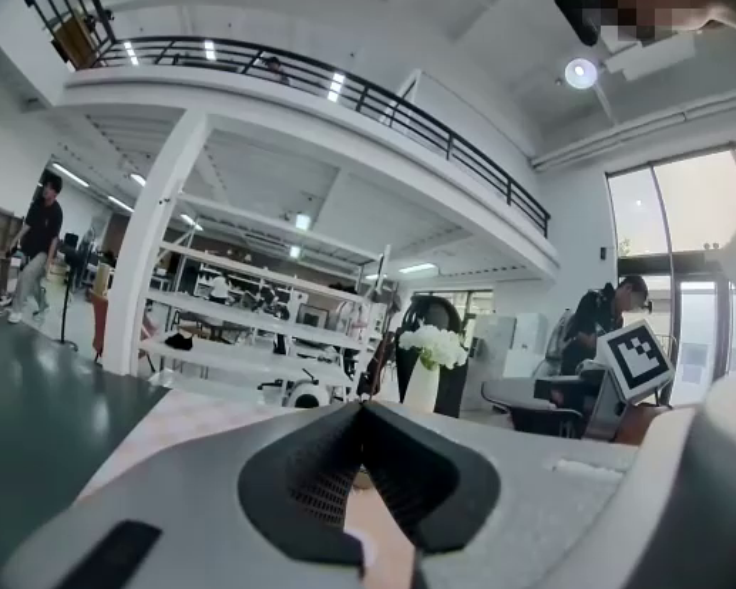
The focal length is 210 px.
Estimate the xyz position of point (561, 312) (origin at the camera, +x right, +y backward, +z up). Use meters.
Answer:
(3.221, -2.895, -0.304)

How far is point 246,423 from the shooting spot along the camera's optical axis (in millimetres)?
366

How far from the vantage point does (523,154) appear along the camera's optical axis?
3.377 m

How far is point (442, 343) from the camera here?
17.19 inches

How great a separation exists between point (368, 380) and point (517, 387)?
2427mm

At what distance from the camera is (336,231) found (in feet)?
13.520

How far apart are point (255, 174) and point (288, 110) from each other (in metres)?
1.464

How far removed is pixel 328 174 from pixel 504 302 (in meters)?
3.910

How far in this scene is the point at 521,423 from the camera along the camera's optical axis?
184 millimetres

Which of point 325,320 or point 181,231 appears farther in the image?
point 181,231

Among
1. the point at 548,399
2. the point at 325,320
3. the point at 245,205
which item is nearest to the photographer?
the point at 548,399

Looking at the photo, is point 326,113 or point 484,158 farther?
point 484,158

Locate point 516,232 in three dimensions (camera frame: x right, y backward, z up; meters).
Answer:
(2.066, -2.608, 0.856)

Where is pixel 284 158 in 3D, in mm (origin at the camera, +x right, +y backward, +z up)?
(-1027, -2276, 1682)

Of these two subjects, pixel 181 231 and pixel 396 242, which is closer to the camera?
pixel 396 242

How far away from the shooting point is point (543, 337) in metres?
3.044

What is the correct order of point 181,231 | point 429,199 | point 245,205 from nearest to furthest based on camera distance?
point 429,199 → point 245,205 → point 181,231

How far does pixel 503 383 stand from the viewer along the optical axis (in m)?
0.201

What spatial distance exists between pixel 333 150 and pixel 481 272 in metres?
3.838

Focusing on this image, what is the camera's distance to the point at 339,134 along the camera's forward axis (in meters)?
1.710

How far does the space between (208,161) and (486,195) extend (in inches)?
150.02

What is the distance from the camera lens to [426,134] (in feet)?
7.784

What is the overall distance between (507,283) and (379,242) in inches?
108.29
